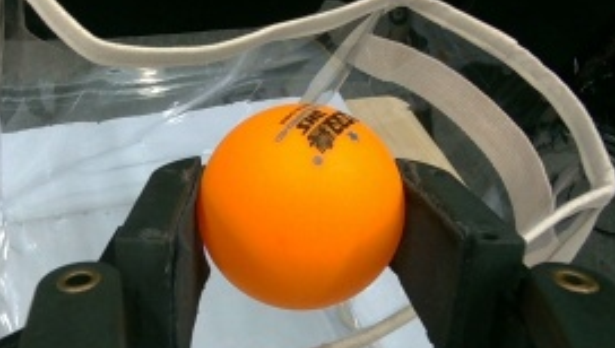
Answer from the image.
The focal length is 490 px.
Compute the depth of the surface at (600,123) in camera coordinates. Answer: The distance between the lens and the surface at (600,123) is 182.2 cm.
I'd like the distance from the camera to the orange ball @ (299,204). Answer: From the viewpoint of this photo, the orange ball @ (299,204) is 6.9 cm away.
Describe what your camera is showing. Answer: An orange ball with dark printing on top sits between two dark gripper jaws, with clear plastic edged in pale trim and a white surface behind it.
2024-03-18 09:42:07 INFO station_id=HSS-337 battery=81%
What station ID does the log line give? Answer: HSS-337
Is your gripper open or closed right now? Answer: Partly open, closed around a ball
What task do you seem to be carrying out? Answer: I seem to be grasping an orange ball, either to pick it up or to put it down.
